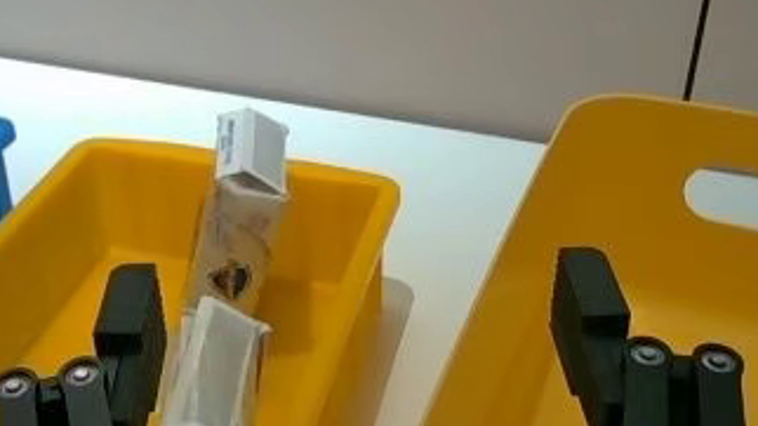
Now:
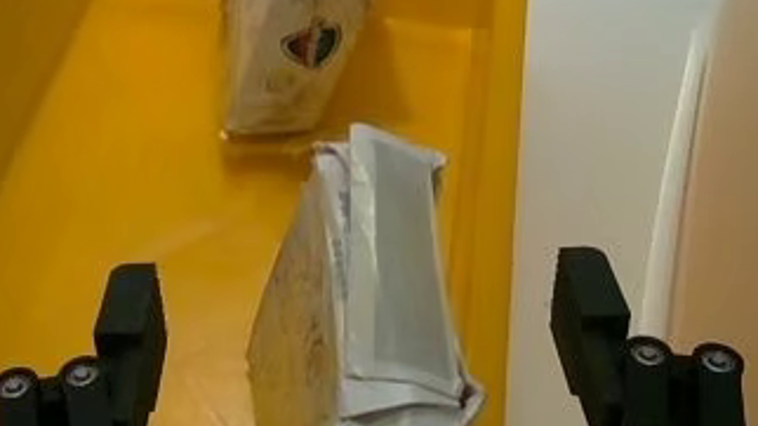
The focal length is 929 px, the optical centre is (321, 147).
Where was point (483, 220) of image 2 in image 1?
[311, 384]
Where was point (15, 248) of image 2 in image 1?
hidden
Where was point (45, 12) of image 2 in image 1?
[61, 259]
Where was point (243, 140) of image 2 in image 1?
hidden
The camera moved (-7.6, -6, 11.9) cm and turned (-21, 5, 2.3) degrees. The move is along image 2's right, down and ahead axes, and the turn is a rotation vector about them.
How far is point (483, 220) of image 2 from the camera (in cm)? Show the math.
Same point in image 1: (311, 384)
Lens distortion: small
Without the rotation = (311, 384) rotated by (21, -5, -2.3) degrees = (233, 40)
Parallax in x = 233 - 483 = -250 px
Pixels from centre = 233 - 321 = -88 px
Depth = (focal length · move right - pixels from centre · move ahead) / parallax = (929 · (-7.6) - (-88) · 11.9) / (-250) = (-7060.4 - (-1047.2)) / (-250) = -6013.2 / (-250) = 24.1 cm
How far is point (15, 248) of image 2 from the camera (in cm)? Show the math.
Same point in image 1: hidden, so can't triangulate
Depth ≈ 30.6 cm
